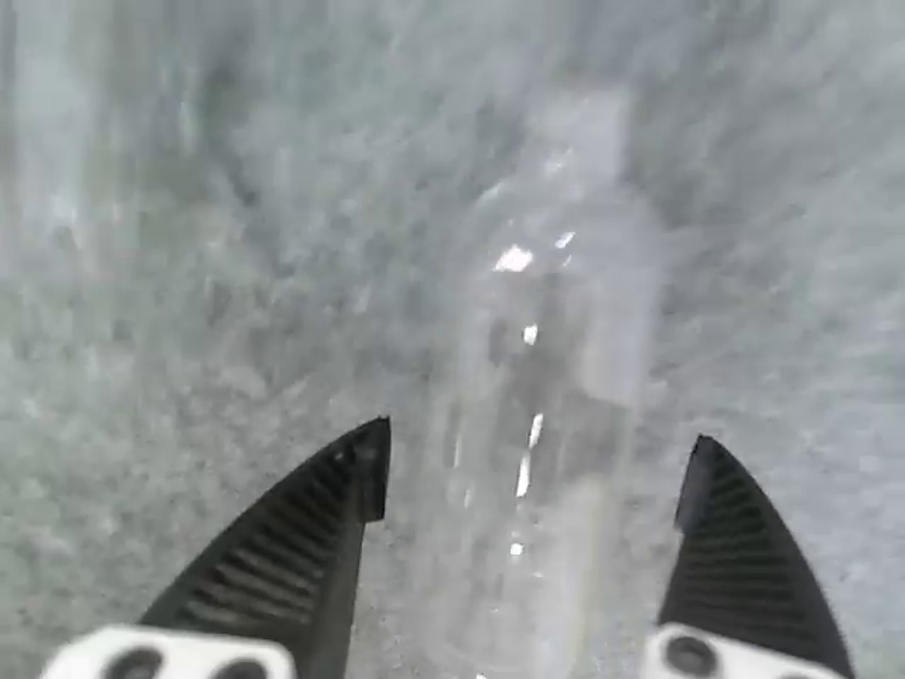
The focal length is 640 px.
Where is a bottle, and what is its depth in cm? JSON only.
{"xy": [555, 304], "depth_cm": 14.7}
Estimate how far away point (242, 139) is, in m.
0.127
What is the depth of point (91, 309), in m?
0.131
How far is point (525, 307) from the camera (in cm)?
14.7
